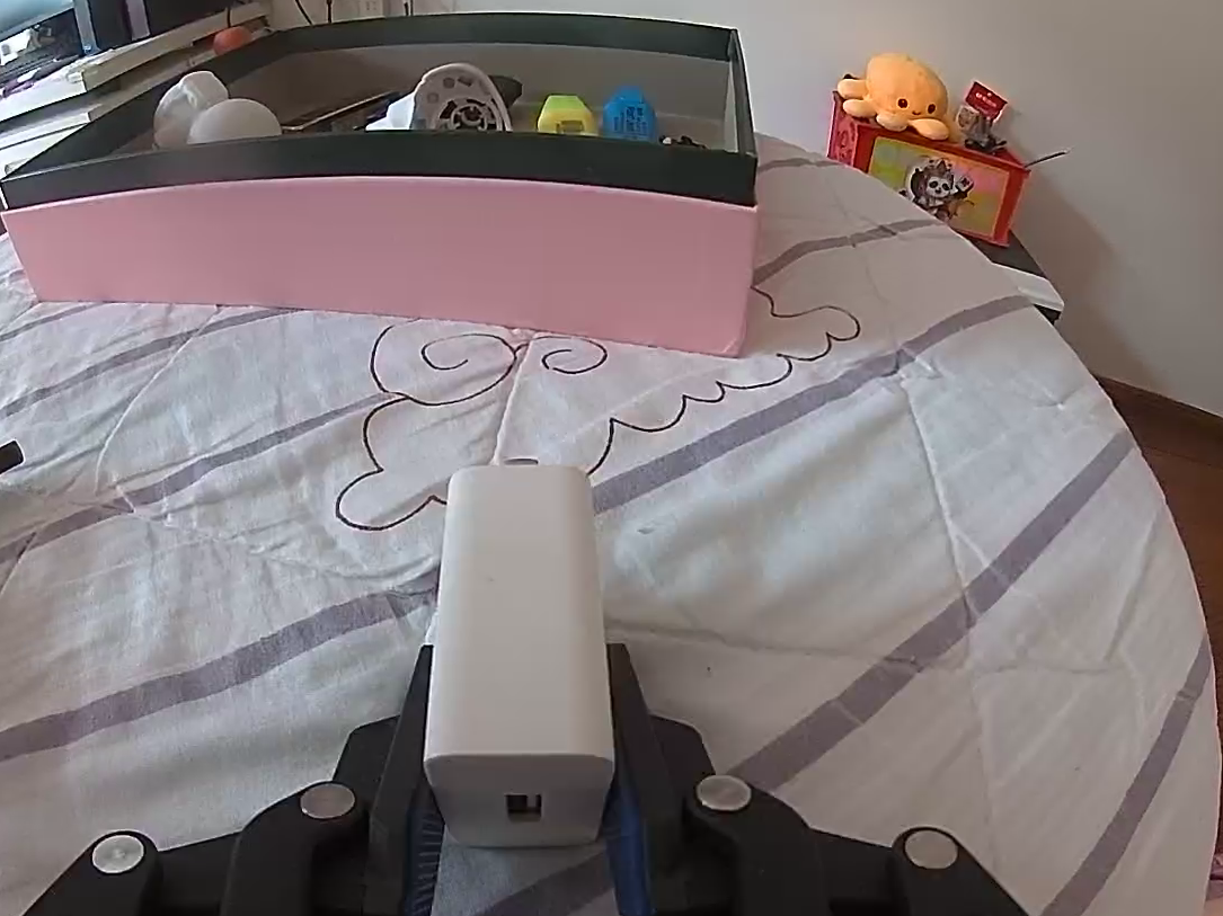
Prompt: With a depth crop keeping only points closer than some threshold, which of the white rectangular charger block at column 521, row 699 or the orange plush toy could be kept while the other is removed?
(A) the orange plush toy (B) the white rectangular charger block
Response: B

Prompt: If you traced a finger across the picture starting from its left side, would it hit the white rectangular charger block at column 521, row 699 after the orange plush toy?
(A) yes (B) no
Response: B

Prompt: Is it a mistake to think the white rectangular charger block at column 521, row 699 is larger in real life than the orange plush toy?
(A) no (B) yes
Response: B

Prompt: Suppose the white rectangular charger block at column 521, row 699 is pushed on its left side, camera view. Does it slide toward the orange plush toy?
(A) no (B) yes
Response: B

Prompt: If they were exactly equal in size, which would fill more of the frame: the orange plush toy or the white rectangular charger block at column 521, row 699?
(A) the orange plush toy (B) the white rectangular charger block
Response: B

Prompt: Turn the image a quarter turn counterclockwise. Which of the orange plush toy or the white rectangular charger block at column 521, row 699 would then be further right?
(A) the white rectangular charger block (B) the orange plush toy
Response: A

